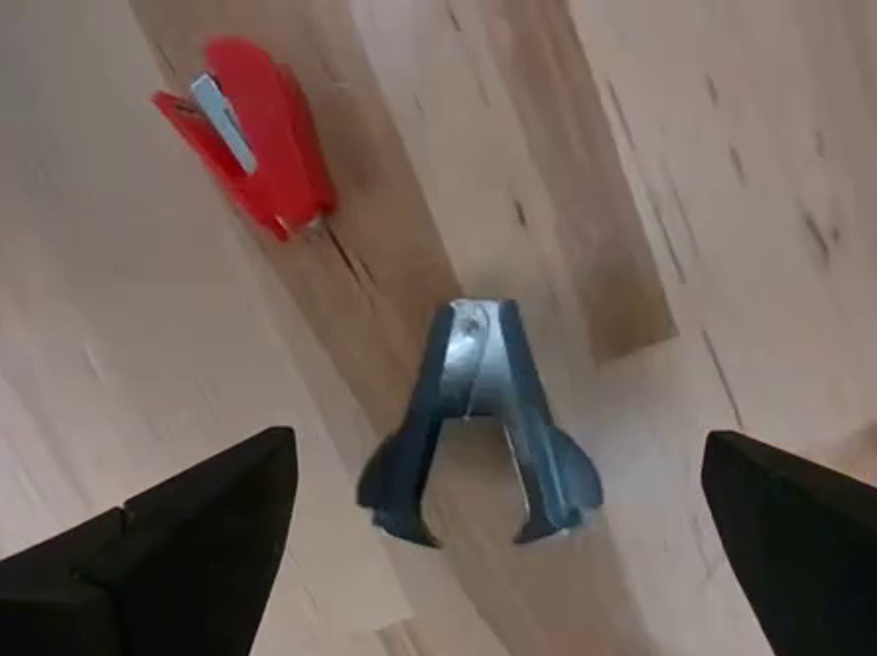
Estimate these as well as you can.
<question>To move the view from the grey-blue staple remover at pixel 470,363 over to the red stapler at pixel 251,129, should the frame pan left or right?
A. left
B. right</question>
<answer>A</answer>
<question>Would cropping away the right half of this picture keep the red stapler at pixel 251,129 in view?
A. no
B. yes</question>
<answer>B</answer>
